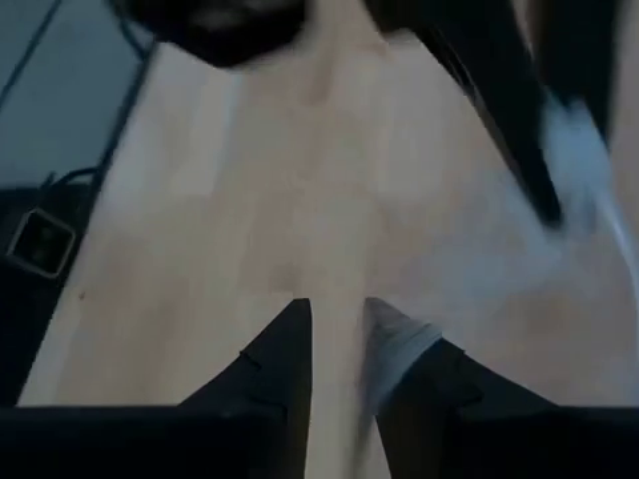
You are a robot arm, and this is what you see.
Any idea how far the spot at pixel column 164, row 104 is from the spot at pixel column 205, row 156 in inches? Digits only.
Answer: 3.7
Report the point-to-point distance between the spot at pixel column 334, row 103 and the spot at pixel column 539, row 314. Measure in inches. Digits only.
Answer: 8.1
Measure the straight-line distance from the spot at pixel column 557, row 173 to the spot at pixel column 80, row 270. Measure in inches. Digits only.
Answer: 13.8
